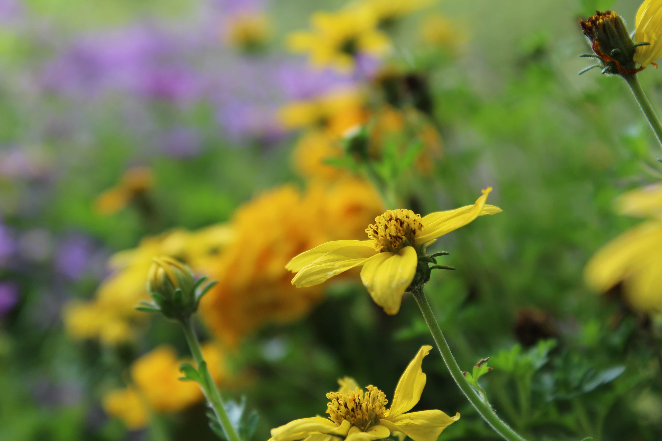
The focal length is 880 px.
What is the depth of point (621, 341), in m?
0.173
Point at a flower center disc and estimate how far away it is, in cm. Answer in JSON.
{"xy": [357, 406], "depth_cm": 13.7}
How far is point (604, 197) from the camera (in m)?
0.200
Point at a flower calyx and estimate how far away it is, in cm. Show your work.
Position in the image: (173, 289)
Endpoints: (149, 274), (198, 305)
Span in pixels = sqrt((198 - 149)**2 + (305 - 274)**2) = 58 px
True span ~ 1.1 cm
Depth = focal length * true span / span in pixels = 880 * 1.1 / 58 = 16.7 cm
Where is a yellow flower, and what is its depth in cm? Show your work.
Position in the image: (385, 250)
Endpoints: (294, 284), (500, 209)
Span in pixels = sqrt((500 - 294)**2 + (284 - 209)**2) = 219 px
True span ~ 3.4 cm
Depth = focal length * true span / span in pixels = 880 * 3.4 / 219 = 13.7 cm
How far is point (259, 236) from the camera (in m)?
0.240
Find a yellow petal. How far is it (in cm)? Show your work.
Position in the image: (321, 252)
Endpoints: (285, 265), (371, 240)
Span in pixels = sqrt((371 - 285)**2 + (265 - 240)**2) = 90 px
True span ~ 1.4 cm
Depth = focal length * true span / span in pixels = 880 * 1.4 / 90 = 13.7 cm
